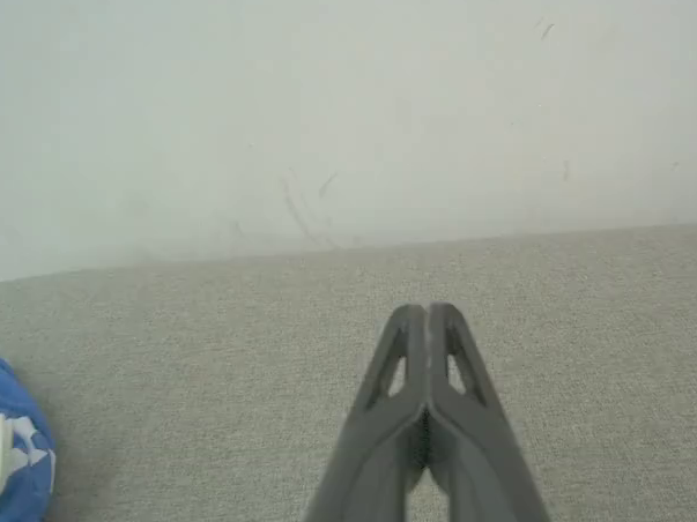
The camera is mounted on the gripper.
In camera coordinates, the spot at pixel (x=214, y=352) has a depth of 342 millimetres.
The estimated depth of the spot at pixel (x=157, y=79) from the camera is 493 millimetres.
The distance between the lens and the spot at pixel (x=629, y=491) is 221 millimetres.
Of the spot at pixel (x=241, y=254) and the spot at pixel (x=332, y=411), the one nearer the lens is the spot at pixel (x=332, y=411).
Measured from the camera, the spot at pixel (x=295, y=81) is 484 millimetres away.
